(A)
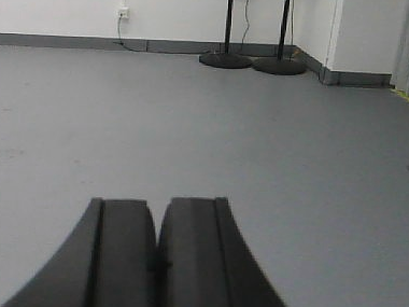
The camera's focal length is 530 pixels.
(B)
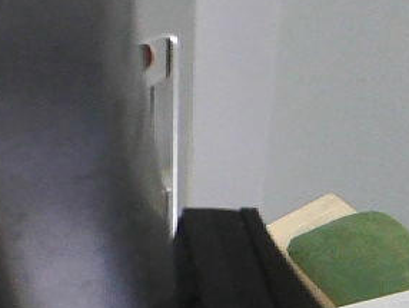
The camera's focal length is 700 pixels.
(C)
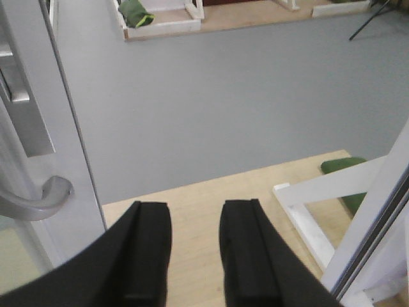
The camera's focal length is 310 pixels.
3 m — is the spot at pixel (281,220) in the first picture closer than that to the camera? yes
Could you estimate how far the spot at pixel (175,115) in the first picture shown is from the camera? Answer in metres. 2.89 m
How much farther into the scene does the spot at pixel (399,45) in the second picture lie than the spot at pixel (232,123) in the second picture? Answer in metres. 1.69 m
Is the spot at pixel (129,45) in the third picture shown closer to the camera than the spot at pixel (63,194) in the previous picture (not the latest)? no
